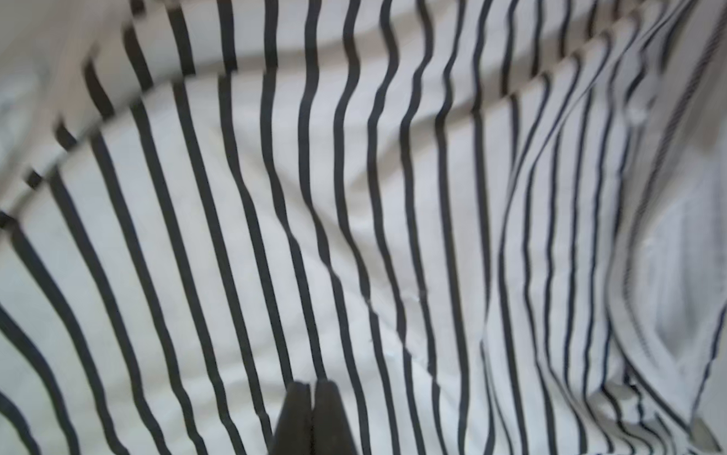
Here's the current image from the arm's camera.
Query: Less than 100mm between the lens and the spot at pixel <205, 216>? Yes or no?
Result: no
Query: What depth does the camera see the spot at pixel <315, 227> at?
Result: 198mm
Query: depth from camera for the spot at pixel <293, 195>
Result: 188mm
